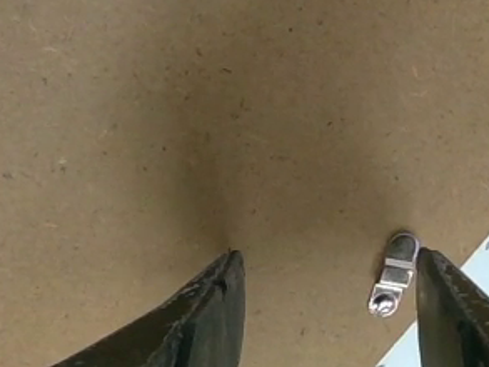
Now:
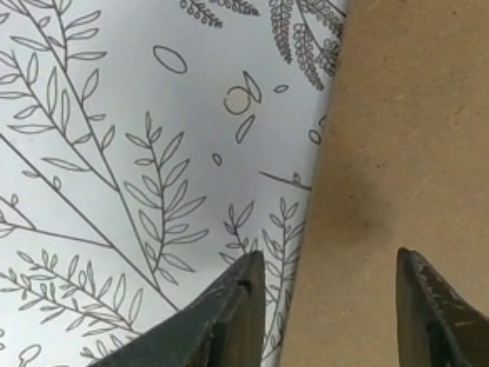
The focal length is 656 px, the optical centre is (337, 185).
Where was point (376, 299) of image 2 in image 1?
[439, 46]
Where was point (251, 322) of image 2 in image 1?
on the gripper
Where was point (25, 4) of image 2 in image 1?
out of view
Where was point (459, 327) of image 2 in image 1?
on the gripper
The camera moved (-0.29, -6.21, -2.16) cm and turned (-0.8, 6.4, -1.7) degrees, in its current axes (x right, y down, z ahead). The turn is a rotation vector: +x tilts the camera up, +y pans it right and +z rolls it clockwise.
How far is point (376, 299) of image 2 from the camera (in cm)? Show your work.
Match in image 1: (439, 46)
Lens distortion: small
Corrected for the turn = (439, 46) rotated by (0.8, -6.4, 1.7) degrees = (369, 40)
Parallax in y = 40 - 299 = -259 px
Pixels from centre = 40 - 185 = -145 px
Depth = (focal length * move down - pixels from centre * move ahead) / parallax = (656 * (-6.21) - (-145) * (-2.16)) / (-259) = (-4073.76 - 313.2) / (-259) = -4386.96 / (-259) = 16.9 cm
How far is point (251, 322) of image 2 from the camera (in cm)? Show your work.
Match in image 1: it moves with the camera, so can't triangulate
Depth by eye: about 12.1 cm
